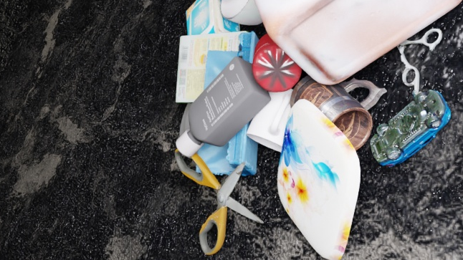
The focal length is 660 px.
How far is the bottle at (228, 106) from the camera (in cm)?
103.7
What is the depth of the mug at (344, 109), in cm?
94.5
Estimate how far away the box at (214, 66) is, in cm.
111.3
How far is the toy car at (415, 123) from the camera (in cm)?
83.7
